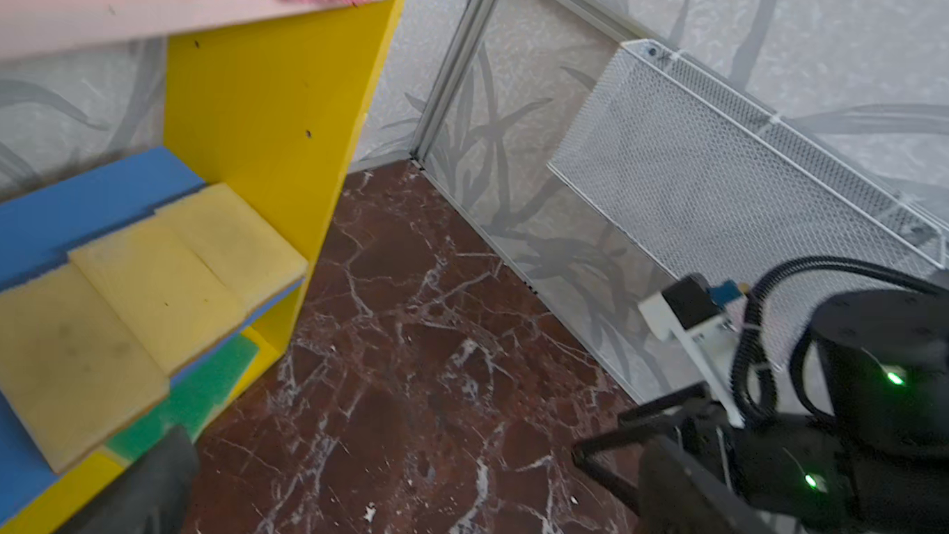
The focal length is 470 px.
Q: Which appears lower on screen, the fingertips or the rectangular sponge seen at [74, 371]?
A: the fingertips
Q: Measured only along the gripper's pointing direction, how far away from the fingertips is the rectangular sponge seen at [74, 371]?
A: 156mm
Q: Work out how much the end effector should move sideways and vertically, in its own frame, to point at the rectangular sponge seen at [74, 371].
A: left: 207mm, down: 133mm
